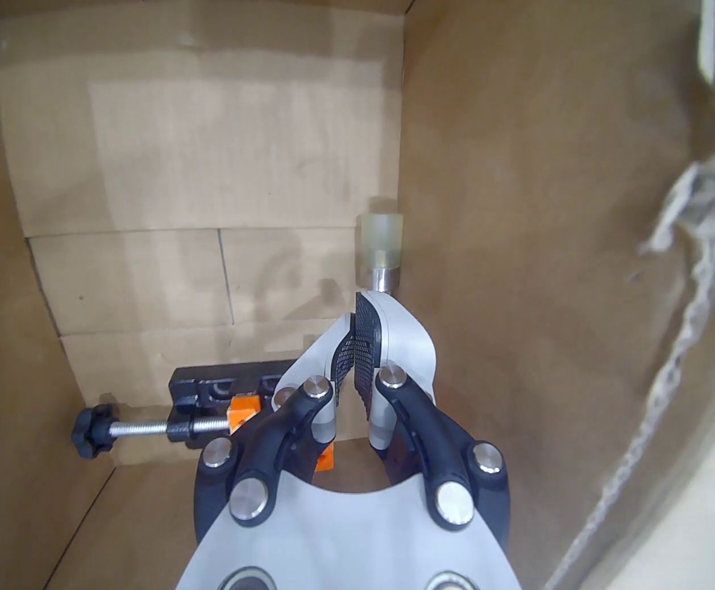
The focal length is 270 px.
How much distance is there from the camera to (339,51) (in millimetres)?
147

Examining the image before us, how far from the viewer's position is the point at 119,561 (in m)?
0.149

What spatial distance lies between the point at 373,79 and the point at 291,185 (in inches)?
3.05

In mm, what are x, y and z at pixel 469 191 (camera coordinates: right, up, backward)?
(45, 41, -110)

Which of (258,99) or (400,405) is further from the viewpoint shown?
(258,99)

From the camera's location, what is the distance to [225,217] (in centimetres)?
16.3

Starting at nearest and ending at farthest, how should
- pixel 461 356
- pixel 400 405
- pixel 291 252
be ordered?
pixel 400 405 < pixel 461 356 < pixel 291 252

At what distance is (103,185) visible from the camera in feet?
0.472

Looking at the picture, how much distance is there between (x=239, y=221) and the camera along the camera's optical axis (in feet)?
0.543

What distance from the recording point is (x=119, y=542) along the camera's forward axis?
0.159m

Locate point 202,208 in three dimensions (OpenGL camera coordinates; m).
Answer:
(-0.091, 0.049, -0.159)

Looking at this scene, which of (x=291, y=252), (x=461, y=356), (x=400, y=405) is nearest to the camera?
(x=400, y=405)

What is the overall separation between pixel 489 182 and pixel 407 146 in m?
0.076

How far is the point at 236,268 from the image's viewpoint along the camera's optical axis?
174mm

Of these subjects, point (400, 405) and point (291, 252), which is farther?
point (291, 252)

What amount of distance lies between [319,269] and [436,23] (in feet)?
0.465

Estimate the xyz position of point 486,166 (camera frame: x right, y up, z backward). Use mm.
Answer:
(47, 46, -100)

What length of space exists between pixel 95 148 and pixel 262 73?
98 mm

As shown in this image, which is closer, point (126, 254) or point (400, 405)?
point (400, 405)

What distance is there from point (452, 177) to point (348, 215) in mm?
76

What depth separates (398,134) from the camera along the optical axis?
16.9cm

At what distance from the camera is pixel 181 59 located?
133mm

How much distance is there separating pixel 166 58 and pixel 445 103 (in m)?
0.143
